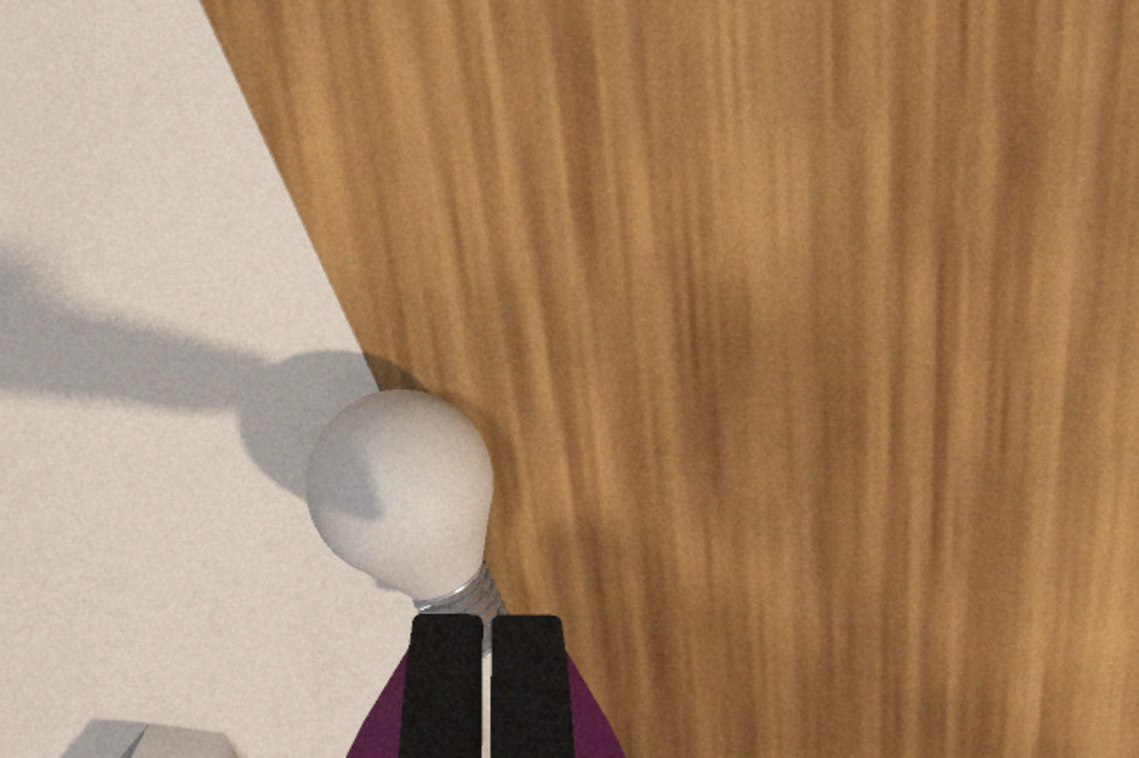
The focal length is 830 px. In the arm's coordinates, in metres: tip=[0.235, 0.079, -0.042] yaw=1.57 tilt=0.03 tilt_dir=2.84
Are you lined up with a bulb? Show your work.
Bulb: at (409, 501)
Spot straight below the gripper: (485, 486)
Offset right in the image: about -0.013 m
Offset up in the image: about 0.003 m
Image right, in the arm's axes = (cos(yaw), sin(yaw)) = (cos(1.57), sin(1.57)) = (0.001, 1.000)
Image up, in the arm's axes = (-sin(yaw), cos(yaw)) = (-1.000, 0.001)
Move = offset right * image right + offset up * image up = -0.013 * (0.001, 1.000) + 0.003 * (-1.000, 0.001) = (-0.003, -0.013) m
Target = tip + move = (0.235, 0.079) + (-0.003, -0.013) = (0.232, 0.066) m
Distance to move = sqrt((-0.003)^2 + (-0.013)^2) = 0.013 m
Lined up (within 0.02 m)? 0.013 < 0.02, so yes
